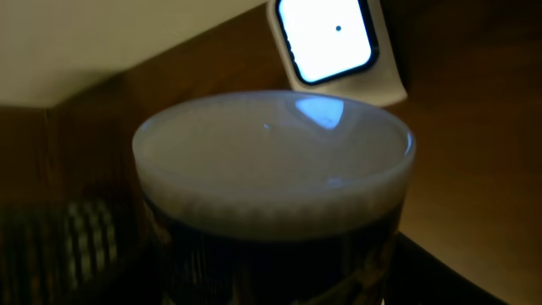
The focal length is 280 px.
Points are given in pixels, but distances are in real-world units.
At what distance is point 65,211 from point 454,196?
1.766 ft

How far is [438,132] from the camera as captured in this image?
246 millimetres

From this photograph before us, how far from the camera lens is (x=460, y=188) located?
9.40 inches

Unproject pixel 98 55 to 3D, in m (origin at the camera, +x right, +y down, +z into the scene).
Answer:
(-0.277, -0.156, 0.444)

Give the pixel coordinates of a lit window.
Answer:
(328, 38)

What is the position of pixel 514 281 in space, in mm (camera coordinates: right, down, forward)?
(199, 105, 221)

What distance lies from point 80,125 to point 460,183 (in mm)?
728

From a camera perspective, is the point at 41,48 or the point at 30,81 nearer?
the point at 41,48

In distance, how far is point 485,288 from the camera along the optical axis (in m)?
0.231

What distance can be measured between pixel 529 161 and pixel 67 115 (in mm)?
837

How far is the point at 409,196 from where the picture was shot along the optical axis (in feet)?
0.852

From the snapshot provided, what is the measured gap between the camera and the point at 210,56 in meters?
0.397

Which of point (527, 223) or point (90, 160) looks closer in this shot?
point (527, 223)

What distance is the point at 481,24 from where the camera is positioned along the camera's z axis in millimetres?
225

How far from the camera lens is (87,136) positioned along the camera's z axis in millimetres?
614

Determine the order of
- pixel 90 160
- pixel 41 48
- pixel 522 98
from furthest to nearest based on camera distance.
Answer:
pixel 90 160 → pixel 41 48 → pixel 522 98

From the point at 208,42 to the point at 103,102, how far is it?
314 mm

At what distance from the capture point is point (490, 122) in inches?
8.86
